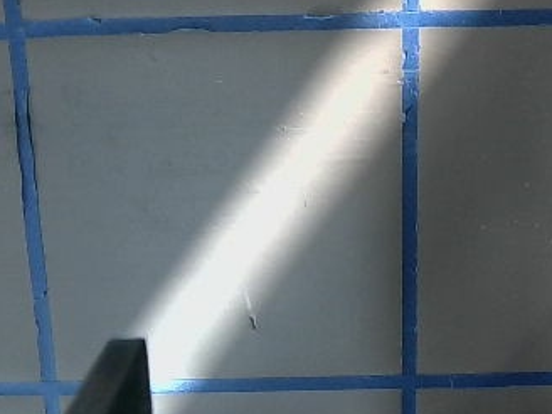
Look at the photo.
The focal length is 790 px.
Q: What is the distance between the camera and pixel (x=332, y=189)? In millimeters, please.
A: The depth is 491 mm.
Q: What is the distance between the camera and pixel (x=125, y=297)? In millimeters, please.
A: The depth is 520 mm.
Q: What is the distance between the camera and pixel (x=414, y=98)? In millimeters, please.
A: The depth is 471 mm.
